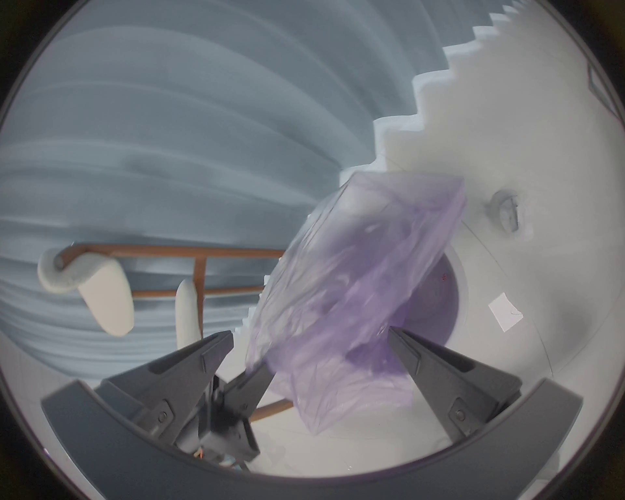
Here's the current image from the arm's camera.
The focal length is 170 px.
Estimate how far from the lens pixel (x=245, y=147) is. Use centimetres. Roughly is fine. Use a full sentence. In camera coordinates, pixel (x=245, y=147) has a depth of 29 centimetres.
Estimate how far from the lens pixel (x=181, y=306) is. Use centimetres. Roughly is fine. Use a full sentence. In camera coordinates, pixel (x=181, y=306) has a depth of 28 centimetres.
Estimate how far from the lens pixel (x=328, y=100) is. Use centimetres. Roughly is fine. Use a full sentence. In camera coordinates, pixel (x=328, y=100) has a depth of 25 centimetres.
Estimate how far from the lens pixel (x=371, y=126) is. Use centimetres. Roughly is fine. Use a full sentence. In camera coordinates, pixel (x=371, y=126) has a depth of 37 centimetres.
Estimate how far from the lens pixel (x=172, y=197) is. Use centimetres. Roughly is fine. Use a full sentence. In camera coordinates, pixel (x=172, y=197) has a depth of 31 centimetres.
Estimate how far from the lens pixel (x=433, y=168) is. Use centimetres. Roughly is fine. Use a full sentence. In camera coordinates, pixel (x=433, y=168) has a depth of 33 centimetres.
